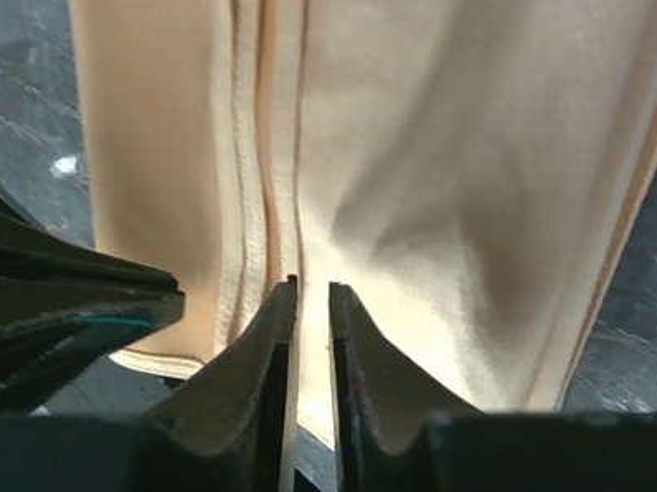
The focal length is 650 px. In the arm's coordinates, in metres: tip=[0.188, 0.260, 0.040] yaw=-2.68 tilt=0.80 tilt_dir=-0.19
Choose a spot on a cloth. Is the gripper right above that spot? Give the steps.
Cloth: pixel (388, 45)
Where the gripper would land: (372, 260)
Offset right in the picture ≈ 0.001 m
Offset up in the picture ≈ 0.054 m
Picture right, in the arm's axes = (cos(yaw), sin(yaw)) = (cos(-2.68), sin(-2.68)) = (-0.895, -0.445)
Picture up, in the arm's axes = (-sin(yaw), cos(yaw)) = (0.445, -0.895)
Move = offset right × picture right + offset up × picture up = 0.001 × (-0.895, -0.445) + 0.054 × (0.445, -0.895) = (0.023, -0.049) m
Target = tip + move = (0.188, 0.260) + (0.023, -0.049) = (0.211, 0.211) m
Length of the move = √(0.023² + (-0.049)²) = 0.054 m
Lined up (within 0.02 m)? 0.054 ≥ 0.02, so no
